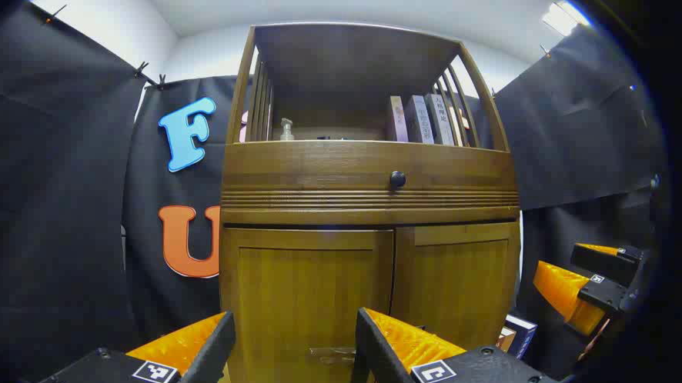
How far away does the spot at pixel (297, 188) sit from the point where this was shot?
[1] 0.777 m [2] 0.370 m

2

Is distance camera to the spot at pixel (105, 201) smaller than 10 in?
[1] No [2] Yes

1

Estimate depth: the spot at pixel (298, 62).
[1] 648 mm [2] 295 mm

1

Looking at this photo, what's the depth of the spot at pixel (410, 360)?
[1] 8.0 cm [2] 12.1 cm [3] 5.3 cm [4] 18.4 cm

1

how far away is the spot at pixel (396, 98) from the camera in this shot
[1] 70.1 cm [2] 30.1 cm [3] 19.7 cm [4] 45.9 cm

1

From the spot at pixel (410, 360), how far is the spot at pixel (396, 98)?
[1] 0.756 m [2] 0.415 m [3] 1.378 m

1

